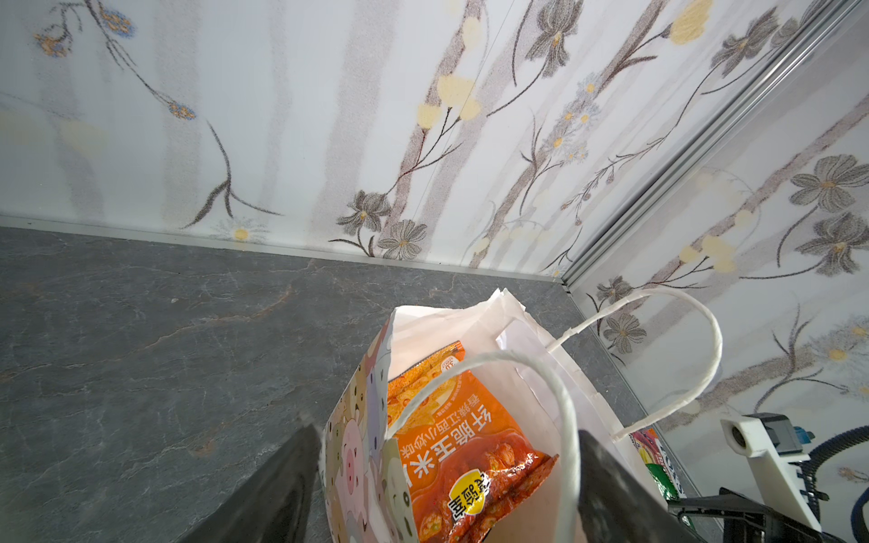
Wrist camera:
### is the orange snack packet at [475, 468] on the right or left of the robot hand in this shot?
Right.

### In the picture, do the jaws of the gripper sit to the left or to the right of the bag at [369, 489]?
Right.

